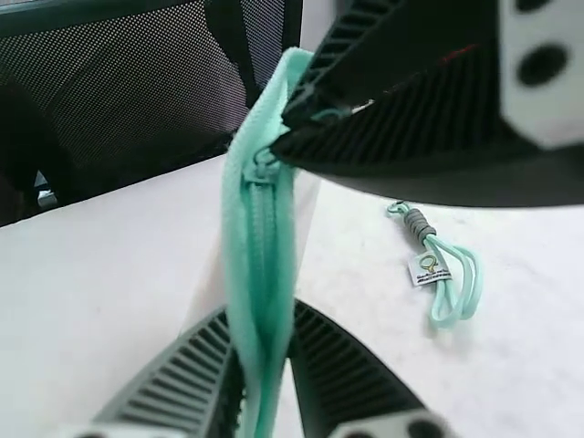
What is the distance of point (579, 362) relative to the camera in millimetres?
230

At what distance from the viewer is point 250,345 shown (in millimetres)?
108

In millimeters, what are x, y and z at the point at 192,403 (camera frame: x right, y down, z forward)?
(-18, 39, 86)

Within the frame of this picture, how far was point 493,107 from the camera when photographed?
7.1 centimetres

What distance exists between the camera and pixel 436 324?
251 millimetres

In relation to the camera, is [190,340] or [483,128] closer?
[483,128]

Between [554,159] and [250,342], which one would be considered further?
[250,342]

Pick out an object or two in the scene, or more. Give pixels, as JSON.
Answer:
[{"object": "zipper slider", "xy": [265, 162]}]

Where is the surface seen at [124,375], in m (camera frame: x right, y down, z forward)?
(-0.094, 0.097, 0.248)

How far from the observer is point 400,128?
0.300 ft

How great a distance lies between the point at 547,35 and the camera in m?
0.061

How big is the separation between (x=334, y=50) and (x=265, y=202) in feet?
0.188

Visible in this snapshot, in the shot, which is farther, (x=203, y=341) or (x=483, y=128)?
(x=203, y=341)

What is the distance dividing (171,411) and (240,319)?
1.18 inches

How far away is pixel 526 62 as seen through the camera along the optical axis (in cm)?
6.3

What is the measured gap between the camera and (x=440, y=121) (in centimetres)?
8.1
